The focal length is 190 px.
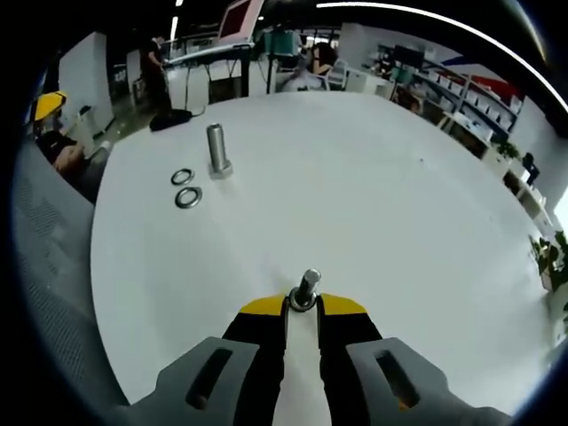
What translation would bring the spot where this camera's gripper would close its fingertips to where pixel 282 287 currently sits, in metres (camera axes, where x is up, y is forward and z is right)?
(-0.006, 0.017, -0.022)

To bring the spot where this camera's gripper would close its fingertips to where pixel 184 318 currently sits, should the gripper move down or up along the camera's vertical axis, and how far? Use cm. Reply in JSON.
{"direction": "down", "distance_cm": 2.9}

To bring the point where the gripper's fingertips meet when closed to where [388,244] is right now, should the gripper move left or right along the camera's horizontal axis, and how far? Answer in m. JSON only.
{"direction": "right", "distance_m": 0.087}

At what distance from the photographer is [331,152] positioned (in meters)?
0.296

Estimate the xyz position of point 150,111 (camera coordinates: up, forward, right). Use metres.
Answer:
(1.966, 2.426, -2.834)

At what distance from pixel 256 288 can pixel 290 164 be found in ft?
0.574

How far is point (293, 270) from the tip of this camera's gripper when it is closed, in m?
0.032

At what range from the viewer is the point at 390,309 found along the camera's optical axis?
136mm

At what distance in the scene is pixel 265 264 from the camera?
0.514ft

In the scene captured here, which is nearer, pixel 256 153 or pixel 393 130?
pixel 256 153

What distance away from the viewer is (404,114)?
0.658 metres

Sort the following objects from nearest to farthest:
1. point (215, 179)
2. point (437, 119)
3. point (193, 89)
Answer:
point (215, 179) → point (193, 89) → point (437, 119)

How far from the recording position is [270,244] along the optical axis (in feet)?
0.560

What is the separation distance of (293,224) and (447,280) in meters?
0.195

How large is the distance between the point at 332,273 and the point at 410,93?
475.7 centimetres

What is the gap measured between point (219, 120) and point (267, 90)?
5.690 feet

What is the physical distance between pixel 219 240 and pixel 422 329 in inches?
8.42

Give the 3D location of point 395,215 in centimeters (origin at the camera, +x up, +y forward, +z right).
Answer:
(-0.3, 21.5, 12.5)

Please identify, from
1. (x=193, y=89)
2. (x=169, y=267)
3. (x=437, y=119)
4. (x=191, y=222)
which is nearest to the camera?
(x=169, y=267)

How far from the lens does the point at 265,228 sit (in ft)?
0.597

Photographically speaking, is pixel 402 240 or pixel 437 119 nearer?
pixel 402 240

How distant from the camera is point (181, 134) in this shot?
308 millimetres

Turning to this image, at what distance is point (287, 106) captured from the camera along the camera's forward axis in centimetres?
44.8

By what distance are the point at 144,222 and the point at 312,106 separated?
49.6 cm

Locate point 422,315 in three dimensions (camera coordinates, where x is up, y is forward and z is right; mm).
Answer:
(-99, 130, 120)

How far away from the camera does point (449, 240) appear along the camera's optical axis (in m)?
0.197

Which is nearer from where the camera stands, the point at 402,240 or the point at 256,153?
the point at 402,240
